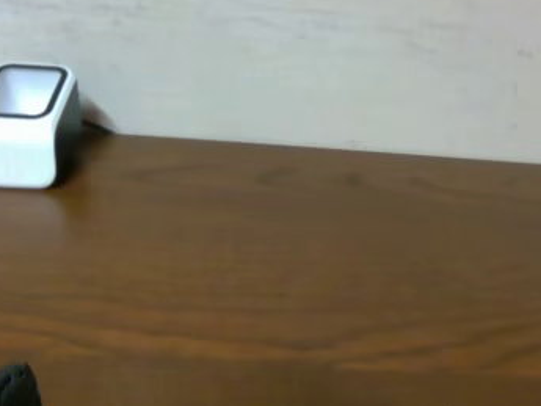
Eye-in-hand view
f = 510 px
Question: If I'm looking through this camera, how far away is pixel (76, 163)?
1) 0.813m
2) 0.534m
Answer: 2)

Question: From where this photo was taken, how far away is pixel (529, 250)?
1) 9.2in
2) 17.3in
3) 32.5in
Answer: 2)

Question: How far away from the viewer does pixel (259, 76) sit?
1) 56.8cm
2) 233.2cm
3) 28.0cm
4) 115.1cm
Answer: 1)

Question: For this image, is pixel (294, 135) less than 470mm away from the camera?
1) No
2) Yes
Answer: 1)

